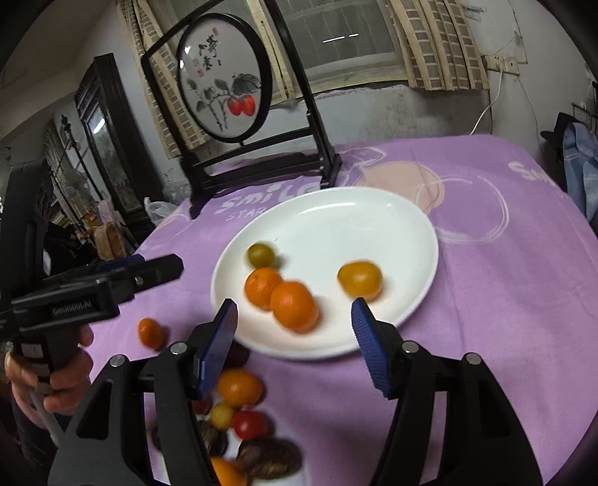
Input: Of the two, point (379, 235) and point (370, 329), which is closest to the camera?
Output: point (370, 329)
Input: Would you say point (181, 377) sits under 3.2 cm away from the camera?
Output: no
Input: Less than 90 cm from the camera: is that where point (109, 194) is?
Output: no
Input: Compute the depth of point (378, 393) in camera coordinates. Use centimeters. Digits only.
Output: 14.1
Input: Relative to the camera, is point (148, 253) nearer than point (317, 367)?
Output: no
Input: Point (370, 329) and point (109, 194): distance? Use centimeters. Digits only.
Output: 212.3
Input: If you stretched a string from point (317, 367) straight to point (378, 393), how long would it be? Use centimeters. Digits only.
Output: 5.8
